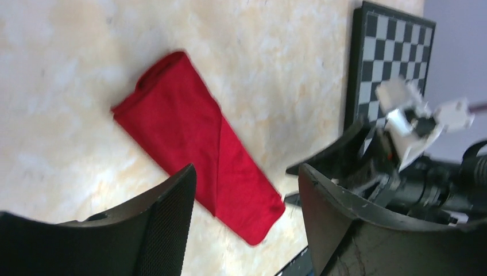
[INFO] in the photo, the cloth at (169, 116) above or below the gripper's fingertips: above
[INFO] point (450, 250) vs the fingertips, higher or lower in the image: lower
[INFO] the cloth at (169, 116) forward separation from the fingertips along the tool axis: 8 centimeters
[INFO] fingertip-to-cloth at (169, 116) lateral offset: 7 centimeters to the left
